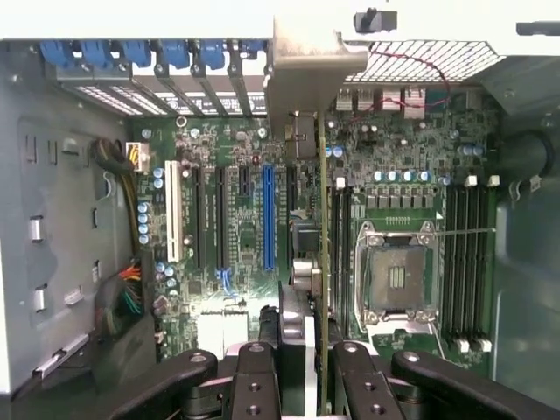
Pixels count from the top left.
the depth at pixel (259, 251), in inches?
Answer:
12 inches
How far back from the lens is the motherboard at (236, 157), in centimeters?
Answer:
30 centimeters
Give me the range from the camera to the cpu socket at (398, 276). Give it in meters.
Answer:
0.31 meters
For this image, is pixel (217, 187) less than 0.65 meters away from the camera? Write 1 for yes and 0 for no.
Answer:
1
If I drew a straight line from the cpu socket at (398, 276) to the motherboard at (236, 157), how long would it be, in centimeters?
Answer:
18 centimeters
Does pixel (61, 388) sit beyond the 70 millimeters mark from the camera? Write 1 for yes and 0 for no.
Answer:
1
